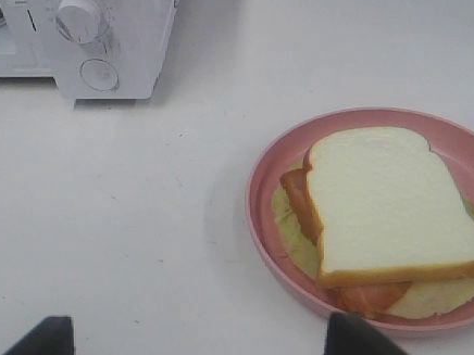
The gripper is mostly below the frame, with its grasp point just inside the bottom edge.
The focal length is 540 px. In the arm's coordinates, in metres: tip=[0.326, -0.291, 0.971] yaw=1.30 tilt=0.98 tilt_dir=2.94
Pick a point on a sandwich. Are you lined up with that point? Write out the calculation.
Sandwich: pixel (388, 205)
Spot straight below the gripper: below the picture
Error right in the picture ≈ 0.118 m
Error up in the picture ≈ 0.177 m
Picture right, in the arm's axes = (cos(yaw), sin(yaw)) = (cos(1.30), sin(1.30)) = (0.267, 0.964)
Picture up, in the arm's axes = (-sin(yaw), cos(yaw)) = (-0.964, 0.267)
Move = error right × picture right + error up × picture up = 0.118 × (0.267, 0.964) + 0.177 × (-0.964, 0.267) = (-0.139, 0.161) m
New position = tip + move = (0.326, -0.291) + (-0.139, 0.161) = (0.187, -0.130) m
Distance to move = √((-0.139)² + 0.161²) = 0.213 m
Lined up (within 0.02 m)? 0.213 ≥ 0.02, so no
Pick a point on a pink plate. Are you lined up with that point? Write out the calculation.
Pink plate: pixel (269, 180)
Spot straight below the gripper: below the picture
Error right in the picture ≈ 0.042 m
Error up in the picture ≈ 0.234 m
Picture right, in the arm's axes = (cos(yaw), sin(yaw)) = (cos(1.30), sin(1.30)) = (0.267, 0.964)
Picture up, in the arm's axes = (-sin(yaw), cos(yaw)) = (-0.964, 0.267)
Move = error right × picture right + error up × picture up = 0.042 × (0.267, 0.964) + 0.234 × (-0.964, 0.267) = (-0.214, 0.103) m
New position = tip + move = (0.326, -0.291) + (-0.214, 0.103) = (0.112, -0.188) m
Distance to move = √((-0.214)² + 0.103²) = 0.237 m
Lined up (within 0.02 m)? 0.237 ≥ 0.02, so no
